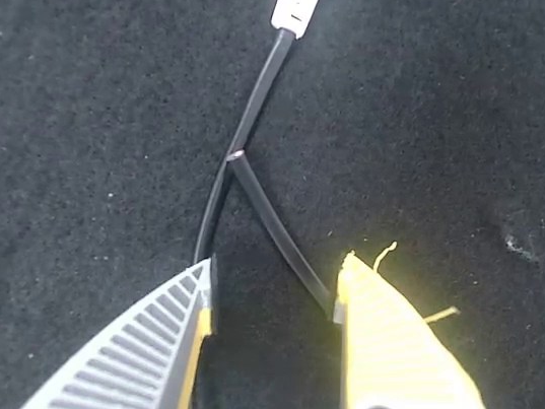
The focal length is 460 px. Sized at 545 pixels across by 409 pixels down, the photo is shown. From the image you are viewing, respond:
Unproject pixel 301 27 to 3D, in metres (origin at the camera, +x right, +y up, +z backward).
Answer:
(0.008, 0.049, -0.130)

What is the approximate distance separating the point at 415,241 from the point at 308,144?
0.147ft

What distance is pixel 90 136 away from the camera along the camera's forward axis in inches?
4.85

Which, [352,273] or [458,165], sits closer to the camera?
[352,273]

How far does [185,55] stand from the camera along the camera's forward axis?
0.416 feet

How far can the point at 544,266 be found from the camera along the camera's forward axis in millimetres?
152

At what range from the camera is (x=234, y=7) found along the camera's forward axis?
0.129m

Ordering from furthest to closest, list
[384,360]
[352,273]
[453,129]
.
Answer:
[453,129]
[352,273]
[384,360]

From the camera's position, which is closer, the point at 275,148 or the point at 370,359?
the point at 370,359

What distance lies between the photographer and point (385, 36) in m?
0.138

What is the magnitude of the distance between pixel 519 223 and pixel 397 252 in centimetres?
4.2

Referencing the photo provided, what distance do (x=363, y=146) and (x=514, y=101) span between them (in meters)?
0.051

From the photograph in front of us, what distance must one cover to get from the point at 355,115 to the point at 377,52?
1.9cm

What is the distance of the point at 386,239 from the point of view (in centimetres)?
14.1

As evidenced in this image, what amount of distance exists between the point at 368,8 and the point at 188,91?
5.8 centimetres

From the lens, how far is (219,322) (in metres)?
0.133

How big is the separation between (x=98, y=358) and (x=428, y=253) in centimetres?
10.0

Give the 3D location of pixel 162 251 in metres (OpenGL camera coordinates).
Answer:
(-0.031, -0.013, -0.128)

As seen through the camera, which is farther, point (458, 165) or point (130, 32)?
point (458, 165)

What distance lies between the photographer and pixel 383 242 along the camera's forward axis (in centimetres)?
14.1

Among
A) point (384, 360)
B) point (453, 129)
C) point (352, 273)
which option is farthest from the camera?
point (453, 129)

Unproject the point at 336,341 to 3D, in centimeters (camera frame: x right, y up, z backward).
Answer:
(1.9, -4.1, -13.9)

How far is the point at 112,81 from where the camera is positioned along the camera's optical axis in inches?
4.86
